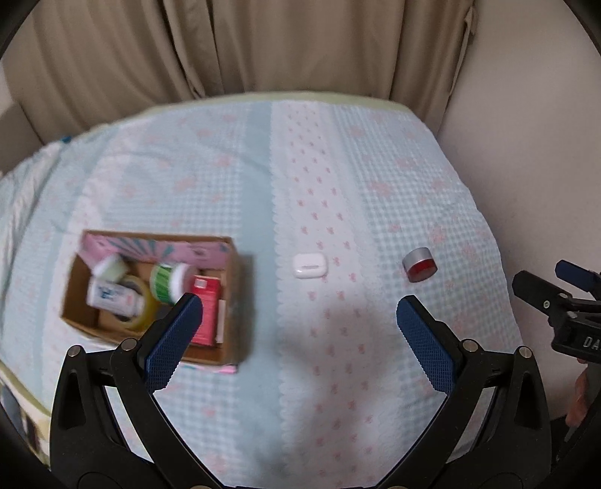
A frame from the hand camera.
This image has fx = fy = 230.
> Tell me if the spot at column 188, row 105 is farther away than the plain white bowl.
I can't see the plain white bowl here.
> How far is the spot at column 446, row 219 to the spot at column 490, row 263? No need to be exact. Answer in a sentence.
It comes to 15 centimeters.
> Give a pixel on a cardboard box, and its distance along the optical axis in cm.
column 230, row 299, 27 centimeters
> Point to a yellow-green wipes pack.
I can't spot any yellow-green wipes pack.
